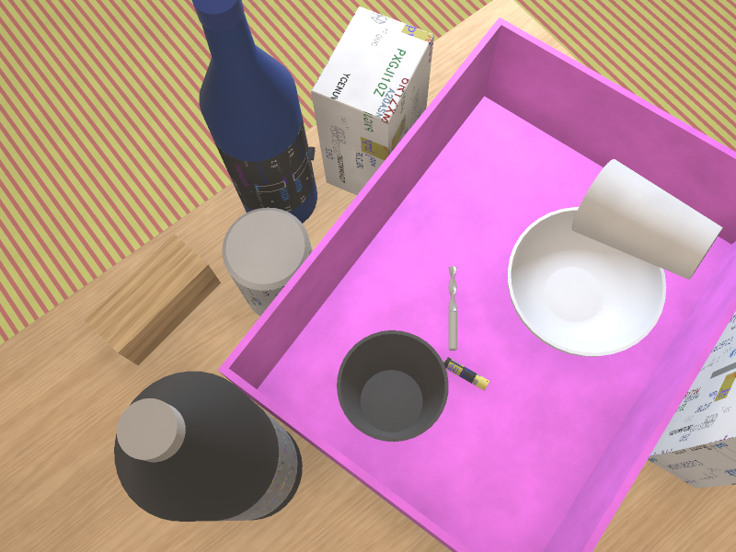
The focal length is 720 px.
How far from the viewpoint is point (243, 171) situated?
1.981 ft

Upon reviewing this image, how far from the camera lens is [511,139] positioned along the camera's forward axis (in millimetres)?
749

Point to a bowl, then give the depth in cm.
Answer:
(581,289), 69.3 cm

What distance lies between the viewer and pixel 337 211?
731 millimetres

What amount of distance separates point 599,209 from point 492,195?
0.145 m

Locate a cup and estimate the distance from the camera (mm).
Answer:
(392,385), 667 mm

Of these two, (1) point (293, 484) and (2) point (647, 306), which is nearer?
(1) point (293, 484)

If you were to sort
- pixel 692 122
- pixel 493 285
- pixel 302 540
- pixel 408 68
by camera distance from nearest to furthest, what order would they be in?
pixel 408 68, pixel 302 540, pixel 493 285, pixel 692 122

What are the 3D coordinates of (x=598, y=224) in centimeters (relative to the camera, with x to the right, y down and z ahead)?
(19.4, -4.4, 61.0)

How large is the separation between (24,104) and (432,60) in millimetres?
1442

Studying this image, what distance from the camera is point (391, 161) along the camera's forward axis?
0.614 meters

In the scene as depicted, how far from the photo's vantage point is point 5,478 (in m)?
0.654

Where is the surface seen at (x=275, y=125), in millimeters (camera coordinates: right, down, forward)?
(-70, -114, 548)

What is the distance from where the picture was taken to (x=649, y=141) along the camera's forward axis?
65.9cm

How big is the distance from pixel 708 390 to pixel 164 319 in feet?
1.544

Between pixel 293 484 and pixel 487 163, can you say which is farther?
pixel 487 163

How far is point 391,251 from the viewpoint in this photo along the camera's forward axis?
71.3cm

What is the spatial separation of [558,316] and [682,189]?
0.550 feet

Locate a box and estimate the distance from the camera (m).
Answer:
(370, 96), 0.579 m

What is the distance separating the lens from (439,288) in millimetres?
700
